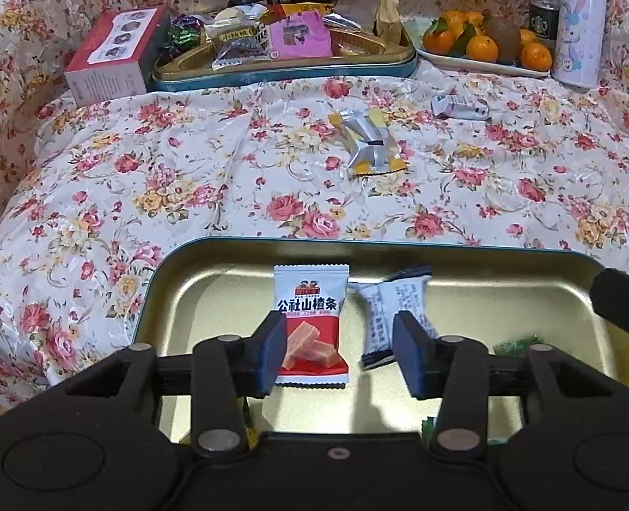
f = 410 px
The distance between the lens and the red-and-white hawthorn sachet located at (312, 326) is 9.4 inches.
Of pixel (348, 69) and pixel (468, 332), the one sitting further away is pixel (348, 69).
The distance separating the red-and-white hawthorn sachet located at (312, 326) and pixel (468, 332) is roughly 3.9 inches.
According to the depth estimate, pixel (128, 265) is 11.1 inches from the camera.
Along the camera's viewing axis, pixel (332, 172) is 13.1 inches out.
